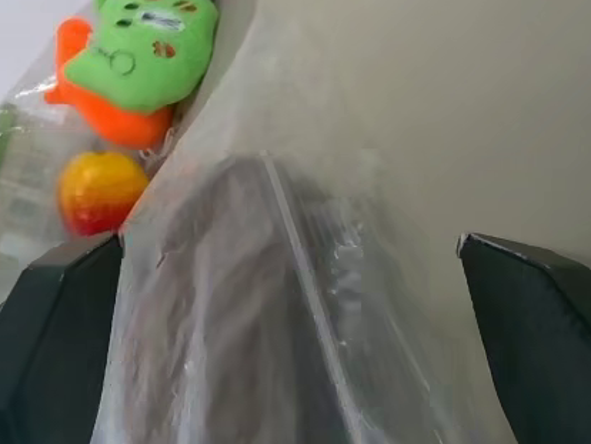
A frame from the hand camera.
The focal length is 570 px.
Along the viewing direction, how far away is the spot at pixel (109,213)?
A) 0.527 metres
B) 0.159 metres
C) 0.237 metres
D) 0.353 metres
Answer: D) 0.353 metres
What's the spatial distance between the spot at pixel (80,160) and the spot at pixel (109,213)?
A) 0.088 metres
B) 0.042 metres
Answer: B) 0.042 metres
camera to the spot at pixel (112,37) distance pls
A) 0.138 metres
B) 0.339 metres
C) 0.216 metres
Answer: B) 0.339 metres
Checking: how far is the spot at pixel (574,296) from my camera right now?
A) 0.207 metres
B) 0.077 metres
C) 0.126 metres
Answer: B) 0.077 metres
